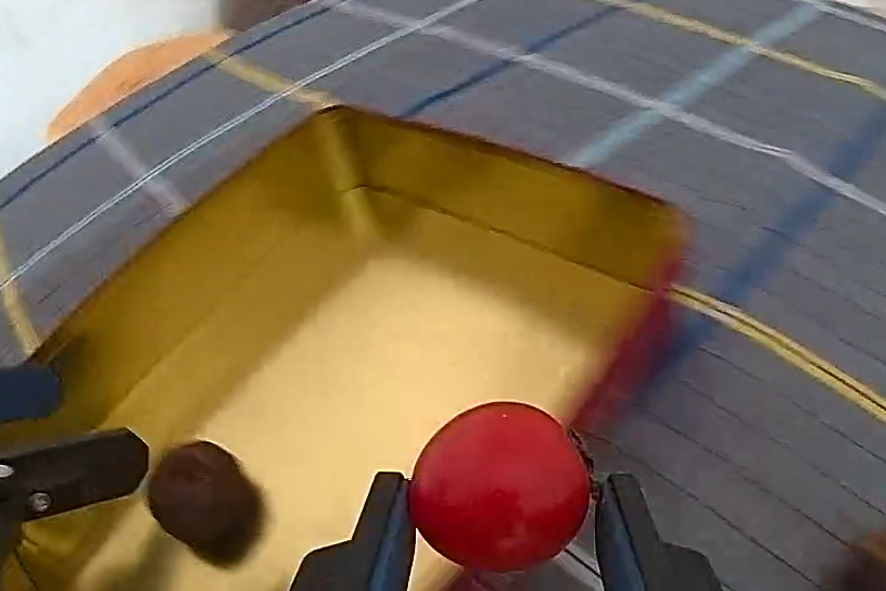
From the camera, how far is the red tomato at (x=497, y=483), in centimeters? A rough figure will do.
about 11 cm
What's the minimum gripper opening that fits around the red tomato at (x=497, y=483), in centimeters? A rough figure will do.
about 3 cm
